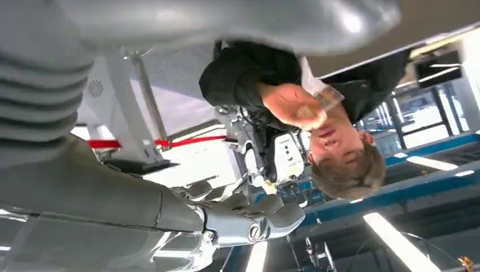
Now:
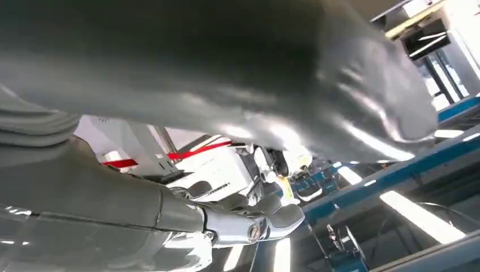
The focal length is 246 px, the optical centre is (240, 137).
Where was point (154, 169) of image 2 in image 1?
[138, 155]
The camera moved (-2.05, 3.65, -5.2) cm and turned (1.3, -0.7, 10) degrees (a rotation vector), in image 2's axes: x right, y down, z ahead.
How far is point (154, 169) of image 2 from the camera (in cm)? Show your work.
In image 1: (138, 155)
Lens distortion: small
Corrected for the turn = (138, 155) rotated by (-1.3, 0.7, -10) degrees = (146, 178)
Parallax in y = 178 - 169 = 9 px, too small to triangulate
Depth ≈ 123.4 cm
